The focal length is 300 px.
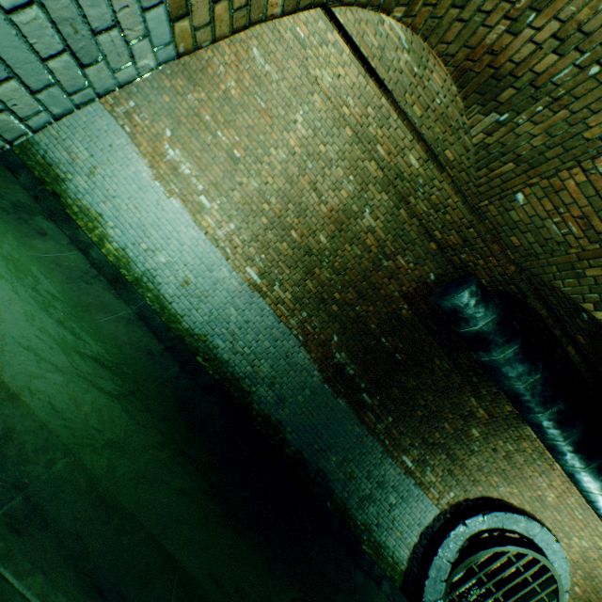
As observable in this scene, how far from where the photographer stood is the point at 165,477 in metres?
3.41

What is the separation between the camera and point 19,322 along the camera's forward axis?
3.19m

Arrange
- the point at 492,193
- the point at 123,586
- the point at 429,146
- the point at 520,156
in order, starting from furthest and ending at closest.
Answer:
1. the point at 429,146
2. the point at 492,193
3. the point at 520,156
4. the point at 123,586

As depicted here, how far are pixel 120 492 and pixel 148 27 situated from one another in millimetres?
3300

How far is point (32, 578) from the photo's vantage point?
3.99 feet

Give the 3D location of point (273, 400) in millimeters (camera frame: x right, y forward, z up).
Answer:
(-536, 5812, -1916)

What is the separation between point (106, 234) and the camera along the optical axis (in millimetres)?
5352

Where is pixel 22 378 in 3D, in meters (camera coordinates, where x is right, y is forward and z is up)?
(-2.46, 2.66, -0.68)

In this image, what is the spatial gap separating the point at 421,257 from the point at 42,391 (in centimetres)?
519

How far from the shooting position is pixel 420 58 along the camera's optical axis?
275cm

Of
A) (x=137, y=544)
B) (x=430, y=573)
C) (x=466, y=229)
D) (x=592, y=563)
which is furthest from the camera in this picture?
(x=592, y=563)

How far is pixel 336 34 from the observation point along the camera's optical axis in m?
3.53

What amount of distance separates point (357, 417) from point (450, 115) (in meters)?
5.26

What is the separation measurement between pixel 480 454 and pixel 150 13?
8.00 m

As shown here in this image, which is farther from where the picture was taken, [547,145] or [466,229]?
[466,229]

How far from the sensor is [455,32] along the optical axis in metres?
1.96

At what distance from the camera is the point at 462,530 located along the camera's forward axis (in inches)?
243

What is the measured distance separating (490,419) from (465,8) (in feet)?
21.2

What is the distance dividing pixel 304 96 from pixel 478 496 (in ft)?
27.9

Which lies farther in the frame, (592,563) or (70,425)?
(592,563)

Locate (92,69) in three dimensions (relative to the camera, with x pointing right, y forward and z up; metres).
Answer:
(-0.75, 1.09, 0.84)

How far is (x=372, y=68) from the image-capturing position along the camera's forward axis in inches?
141

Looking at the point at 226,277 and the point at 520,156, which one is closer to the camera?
the point at 520,156
